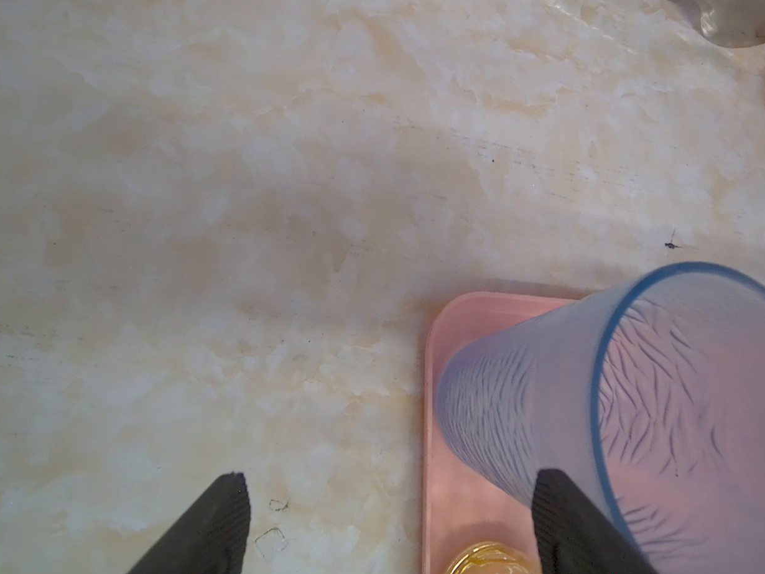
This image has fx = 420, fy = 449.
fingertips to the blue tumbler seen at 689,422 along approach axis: 50mm.
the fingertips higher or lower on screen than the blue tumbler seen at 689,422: Lower.
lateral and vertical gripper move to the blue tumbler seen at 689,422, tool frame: 113mm to the right; 32mm down.
